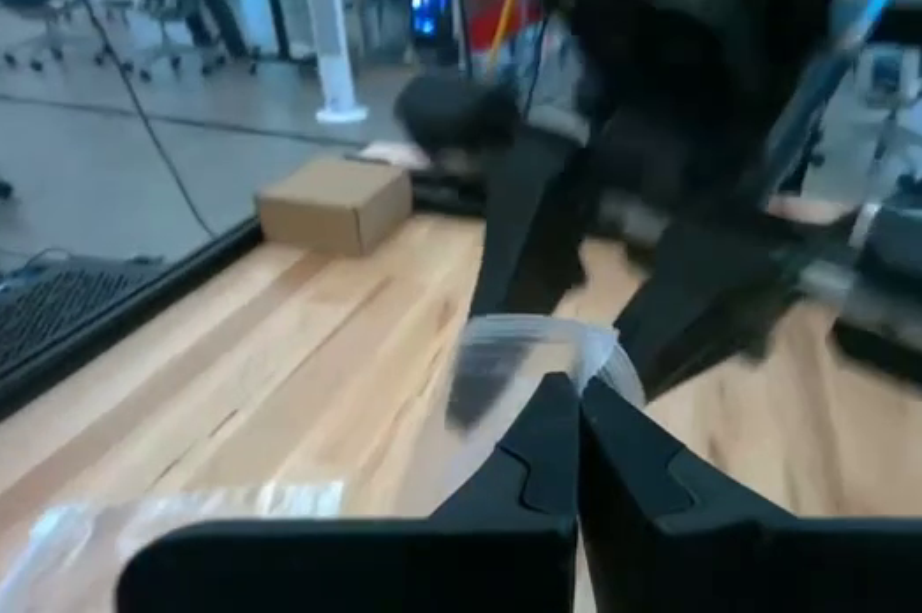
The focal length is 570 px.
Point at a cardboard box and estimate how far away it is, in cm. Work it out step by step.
Position in the image: (332, 210)
Edge pixels: (258, 197), (408, 215)
Span in pixels = sqrt((408 - 258)**2 + (215 - 197)**2) = 151 px
Actual span ~ 13.9 cm
Depth = focal length * actual span / span in pixels = 570 * 13.9 / 151 = 52.5 cm
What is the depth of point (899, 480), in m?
0.33
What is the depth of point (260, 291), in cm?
47.6
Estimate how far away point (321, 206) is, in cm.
50.3
